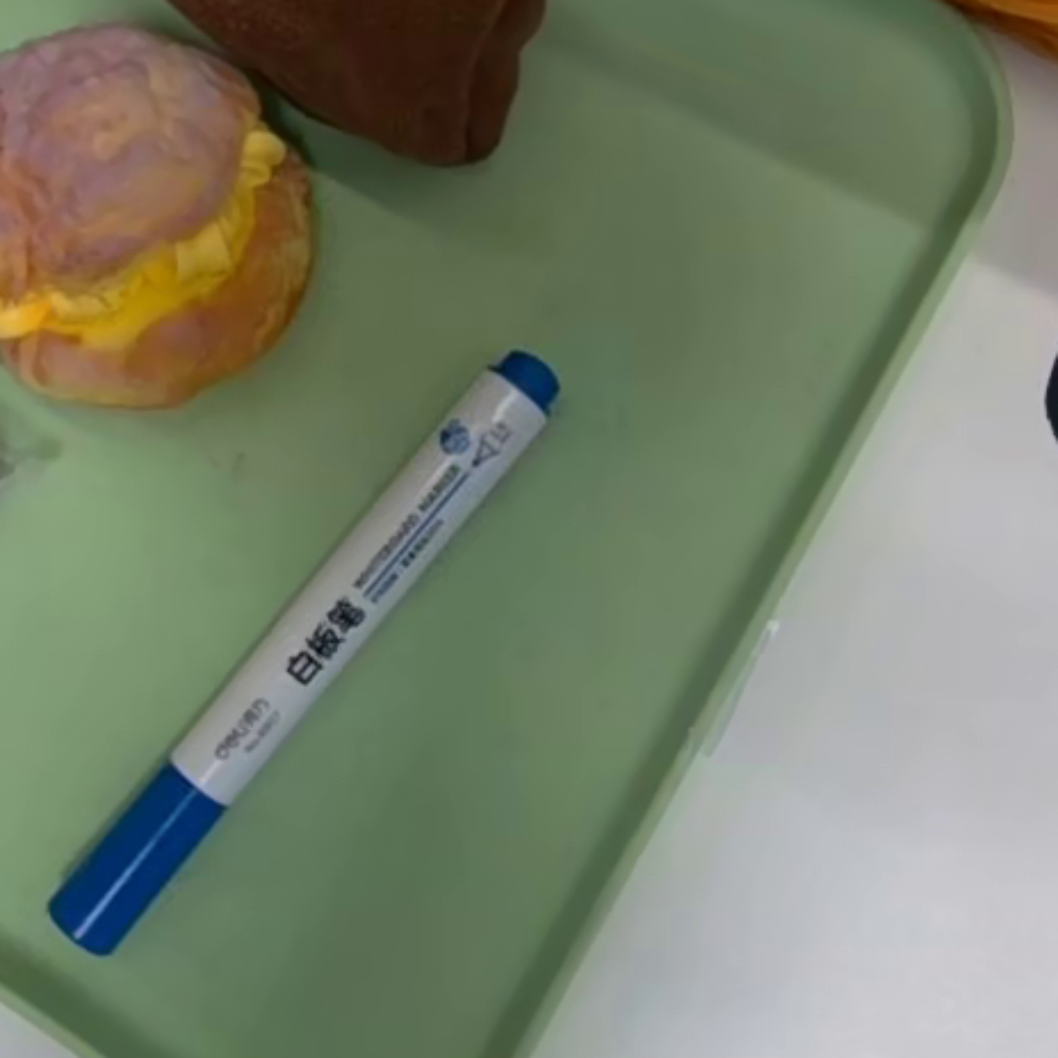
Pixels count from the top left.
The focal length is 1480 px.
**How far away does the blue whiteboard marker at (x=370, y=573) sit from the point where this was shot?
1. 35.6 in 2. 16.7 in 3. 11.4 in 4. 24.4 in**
3.

